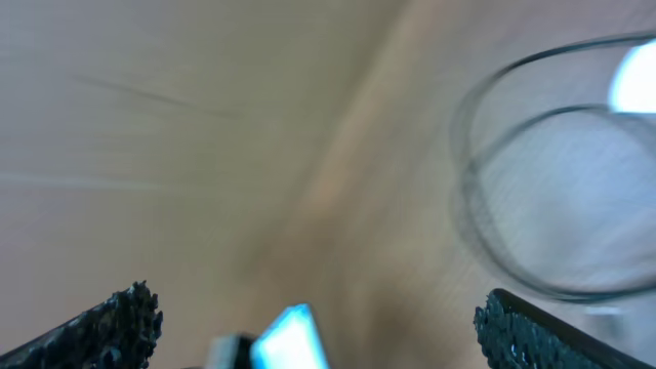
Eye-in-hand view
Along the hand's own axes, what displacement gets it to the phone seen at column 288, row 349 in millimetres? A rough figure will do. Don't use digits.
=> thirty-five millimetres to the left / two hundred three millimetres down / one hundred forty-nine millimetres forward
